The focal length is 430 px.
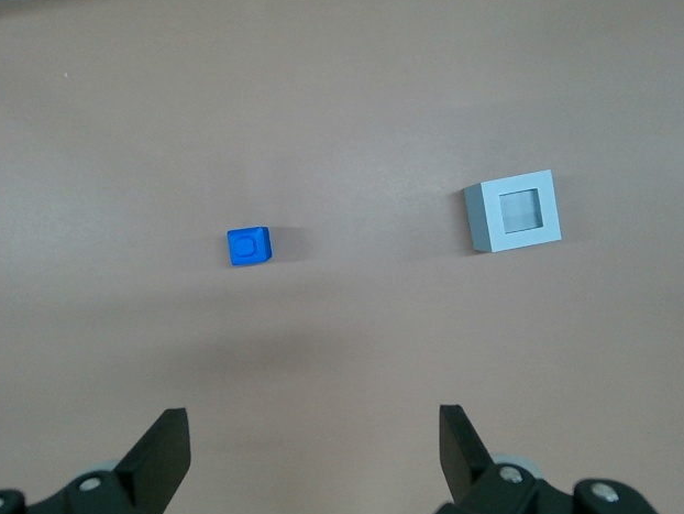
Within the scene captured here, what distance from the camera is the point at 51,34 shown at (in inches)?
23.67

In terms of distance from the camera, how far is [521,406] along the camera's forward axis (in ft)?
2.060

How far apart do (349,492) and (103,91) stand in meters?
0.692

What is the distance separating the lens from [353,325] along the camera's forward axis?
624 millimetres

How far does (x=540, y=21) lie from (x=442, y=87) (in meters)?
0.166

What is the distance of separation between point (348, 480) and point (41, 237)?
1.909 feet

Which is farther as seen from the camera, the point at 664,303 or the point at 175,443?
the point at 664,303

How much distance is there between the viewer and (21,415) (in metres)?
0.636

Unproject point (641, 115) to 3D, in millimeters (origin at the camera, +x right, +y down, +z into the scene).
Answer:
(431, -204, 601)

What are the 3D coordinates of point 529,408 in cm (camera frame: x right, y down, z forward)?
(28.1, 22.8, 62.8)

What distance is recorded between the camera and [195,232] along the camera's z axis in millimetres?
618

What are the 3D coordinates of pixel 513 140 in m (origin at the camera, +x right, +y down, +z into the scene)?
(0.246, -0.168, 0.605)

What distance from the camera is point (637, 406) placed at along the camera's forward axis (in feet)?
2.055

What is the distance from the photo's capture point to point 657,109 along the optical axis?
1.968ft

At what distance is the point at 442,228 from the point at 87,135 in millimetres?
531

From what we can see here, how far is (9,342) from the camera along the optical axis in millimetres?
630

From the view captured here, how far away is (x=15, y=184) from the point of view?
61.5 cm

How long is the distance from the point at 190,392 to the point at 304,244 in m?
0.279

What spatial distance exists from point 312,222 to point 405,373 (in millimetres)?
261

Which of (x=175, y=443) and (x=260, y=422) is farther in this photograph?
(x=260, y=422)
